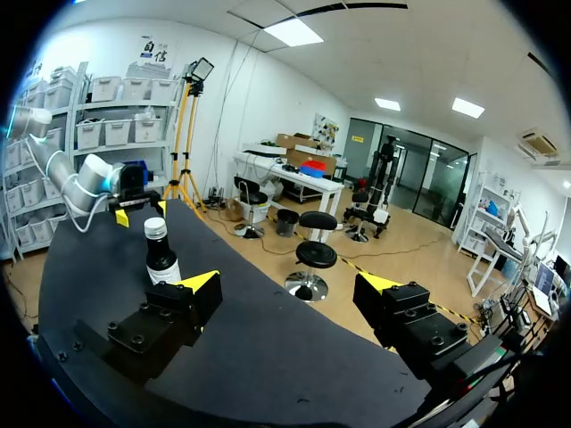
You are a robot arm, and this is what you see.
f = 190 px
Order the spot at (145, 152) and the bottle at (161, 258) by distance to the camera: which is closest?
the bottle at (161, 258)
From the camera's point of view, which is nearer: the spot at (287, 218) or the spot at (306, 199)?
the spot at (287, 218)
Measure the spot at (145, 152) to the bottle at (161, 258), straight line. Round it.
approx. 2.2 m
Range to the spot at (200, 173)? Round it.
approx. 2.4 m
